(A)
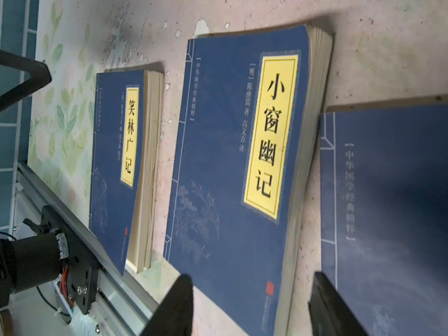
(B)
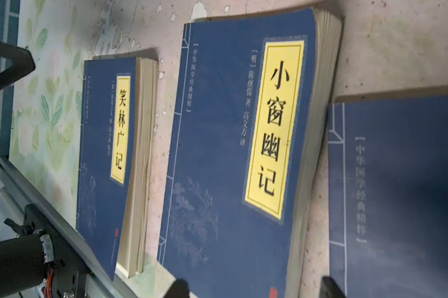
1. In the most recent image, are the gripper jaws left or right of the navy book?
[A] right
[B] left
A
